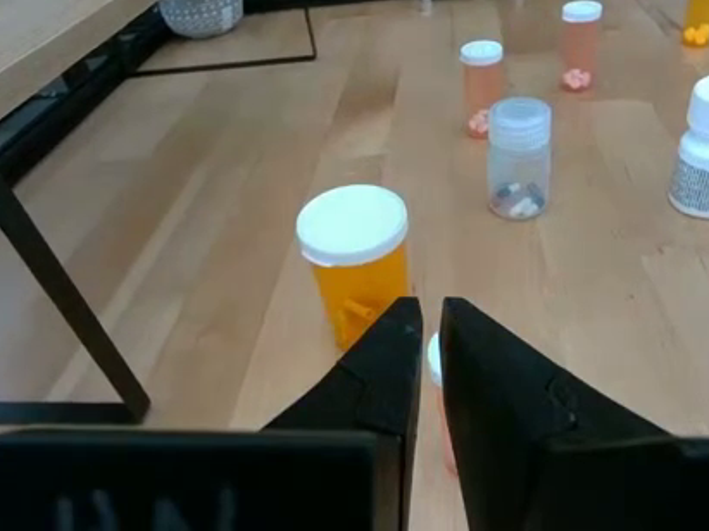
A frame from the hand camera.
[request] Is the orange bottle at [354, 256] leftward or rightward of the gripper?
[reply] It's left for the orange bottle at [354, 256].
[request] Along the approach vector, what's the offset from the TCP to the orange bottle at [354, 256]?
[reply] Around 0.102 m to go.
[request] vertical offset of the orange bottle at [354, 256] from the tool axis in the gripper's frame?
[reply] Shift 0.029 m down.
